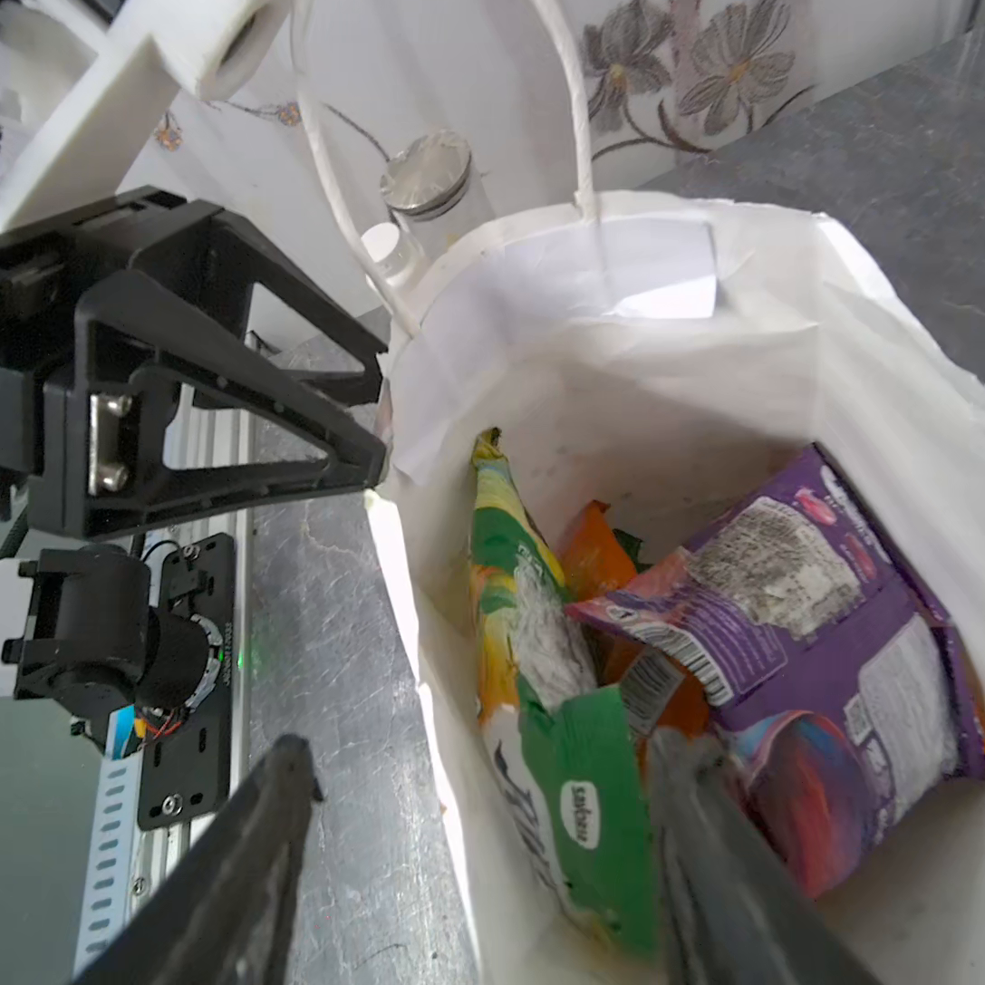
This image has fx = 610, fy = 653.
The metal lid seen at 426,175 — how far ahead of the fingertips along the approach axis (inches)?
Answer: 15.3 inches or so.
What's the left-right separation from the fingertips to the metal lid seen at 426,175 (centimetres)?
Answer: Estimate: 2.5 centimetres to the left.
